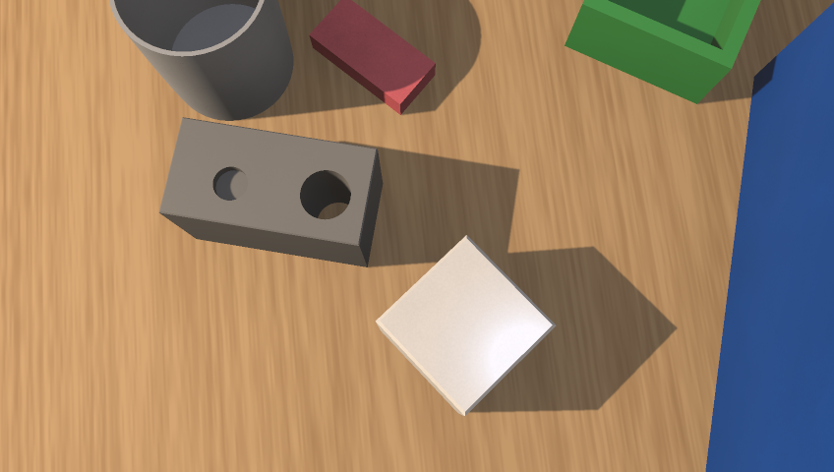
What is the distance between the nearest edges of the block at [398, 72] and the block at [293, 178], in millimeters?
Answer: 32
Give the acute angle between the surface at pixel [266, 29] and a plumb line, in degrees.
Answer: 0
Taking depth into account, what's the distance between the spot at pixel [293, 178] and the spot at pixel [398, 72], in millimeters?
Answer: 77
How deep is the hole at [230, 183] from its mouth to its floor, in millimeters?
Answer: 5
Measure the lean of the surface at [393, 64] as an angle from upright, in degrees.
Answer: 90
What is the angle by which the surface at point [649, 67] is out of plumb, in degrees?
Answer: 0
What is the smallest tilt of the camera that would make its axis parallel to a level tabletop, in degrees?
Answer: 78
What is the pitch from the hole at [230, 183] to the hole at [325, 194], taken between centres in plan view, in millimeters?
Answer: 35
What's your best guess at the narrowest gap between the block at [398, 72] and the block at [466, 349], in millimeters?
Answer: 68
